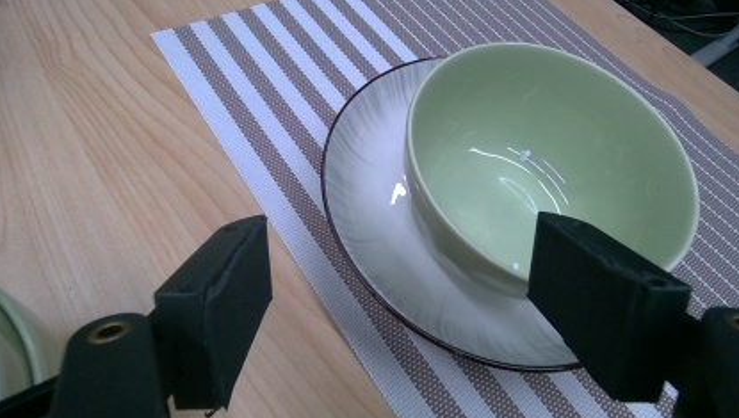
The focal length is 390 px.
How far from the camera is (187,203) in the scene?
204mm

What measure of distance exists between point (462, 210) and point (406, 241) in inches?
1.56

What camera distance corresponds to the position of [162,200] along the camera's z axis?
20.3cm

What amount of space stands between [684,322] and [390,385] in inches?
5.25

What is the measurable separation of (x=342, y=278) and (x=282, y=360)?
0.05 m

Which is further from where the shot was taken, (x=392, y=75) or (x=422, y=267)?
(x=392, y=75)

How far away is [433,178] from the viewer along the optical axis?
0.22 meters

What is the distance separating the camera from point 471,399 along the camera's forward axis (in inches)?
6.95

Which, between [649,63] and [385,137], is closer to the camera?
[385,137]

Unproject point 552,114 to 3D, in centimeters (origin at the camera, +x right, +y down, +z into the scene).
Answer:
(9.9, -5.1, 20.9)

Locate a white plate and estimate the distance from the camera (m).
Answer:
(376, 210), 0.207 m

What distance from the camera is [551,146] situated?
217mm

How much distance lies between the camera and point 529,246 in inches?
8.45

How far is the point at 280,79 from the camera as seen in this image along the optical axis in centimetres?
25.3

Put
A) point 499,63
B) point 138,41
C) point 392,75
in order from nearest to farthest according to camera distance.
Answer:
point 499,63
point 392,75
point 138,41

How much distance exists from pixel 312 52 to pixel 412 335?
19.8cm

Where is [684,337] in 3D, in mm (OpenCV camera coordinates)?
(53, 22, 65)

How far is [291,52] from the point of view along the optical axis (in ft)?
0.87
